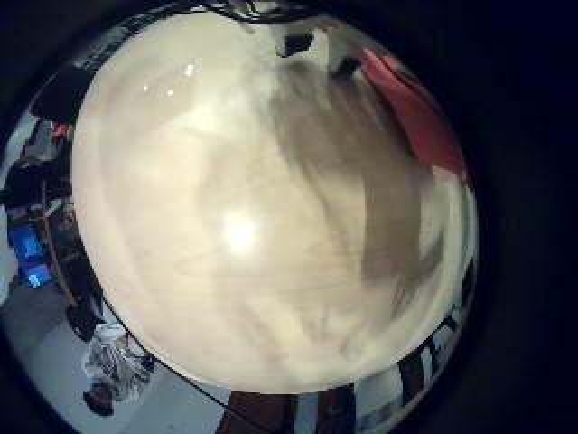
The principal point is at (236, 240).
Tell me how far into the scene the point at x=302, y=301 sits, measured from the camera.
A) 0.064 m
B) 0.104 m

A

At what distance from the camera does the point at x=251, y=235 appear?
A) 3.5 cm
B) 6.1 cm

B

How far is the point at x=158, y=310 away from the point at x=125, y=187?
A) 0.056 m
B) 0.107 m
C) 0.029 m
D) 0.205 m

B

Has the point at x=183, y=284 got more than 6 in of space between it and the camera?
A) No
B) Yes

A

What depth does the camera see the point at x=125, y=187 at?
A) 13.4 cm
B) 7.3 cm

B

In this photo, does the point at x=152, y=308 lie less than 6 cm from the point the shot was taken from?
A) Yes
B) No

B

